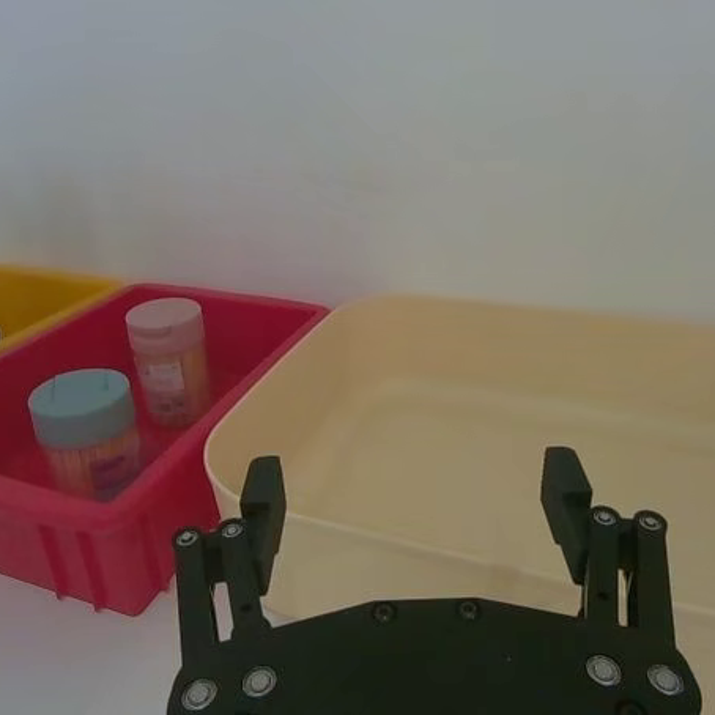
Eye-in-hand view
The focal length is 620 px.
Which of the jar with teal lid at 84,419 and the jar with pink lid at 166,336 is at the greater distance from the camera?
The jar with pink lid
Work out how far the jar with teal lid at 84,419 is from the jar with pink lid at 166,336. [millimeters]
Approx. 106 mm
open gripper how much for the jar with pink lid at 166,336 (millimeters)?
Approx. 46 mm
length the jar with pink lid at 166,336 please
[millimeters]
Approx. 89 mm
